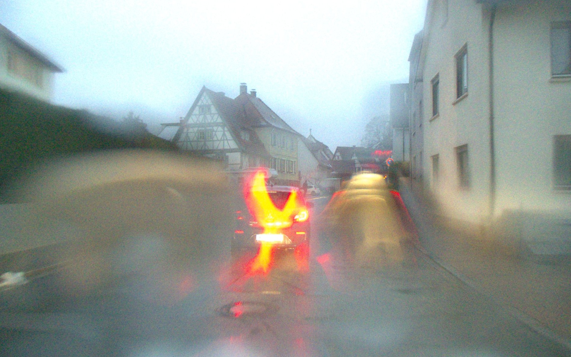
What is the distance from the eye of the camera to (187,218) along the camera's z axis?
21384 mm

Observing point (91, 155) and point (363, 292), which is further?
point (91, 155)

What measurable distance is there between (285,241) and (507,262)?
22.0 ft

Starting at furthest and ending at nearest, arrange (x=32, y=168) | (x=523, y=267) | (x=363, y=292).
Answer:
1. (x=523, y=267)
2. (x=32, y=168)
3. (x=363, y=292)

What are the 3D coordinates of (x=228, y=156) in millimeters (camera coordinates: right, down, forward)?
(-5638, -2073, 51067)

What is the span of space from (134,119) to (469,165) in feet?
43.4

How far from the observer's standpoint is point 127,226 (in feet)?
52.2

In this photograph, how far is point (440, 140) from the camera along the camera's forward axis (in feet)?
60.2

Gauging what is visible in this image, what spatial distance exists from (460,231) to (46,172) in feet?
37.5

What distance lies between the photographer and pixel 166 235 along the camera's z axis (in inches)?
590

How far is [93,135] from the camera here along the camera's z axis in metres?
13.4

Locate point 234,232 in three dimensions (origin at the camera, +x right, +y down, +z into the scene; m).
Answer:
(-0.95, 0.96, 9.58)

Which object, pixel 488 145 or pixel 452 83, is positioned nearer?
pixel 488 145

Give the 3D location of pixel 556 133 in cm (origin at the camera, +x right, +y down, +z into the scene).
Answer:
(682, -108, 1286)

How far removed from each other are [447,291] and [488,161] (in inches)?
259

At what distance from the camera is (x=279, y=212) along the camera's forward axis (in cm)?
966

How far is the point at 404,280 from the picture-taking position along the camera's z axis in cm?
835

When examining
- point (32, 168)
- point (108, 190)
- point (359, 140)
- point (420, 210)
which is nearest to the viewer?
point (32, 168)

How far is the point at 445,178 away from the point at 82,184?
11.6 metres

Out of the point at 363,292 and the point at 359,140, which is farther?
the point at 359,140

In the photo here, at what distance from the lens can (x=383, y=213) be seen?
16710 mm

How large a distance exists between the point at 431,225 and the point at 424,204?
3750 millimetres

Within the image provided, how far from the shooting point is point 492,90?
43.1 ft
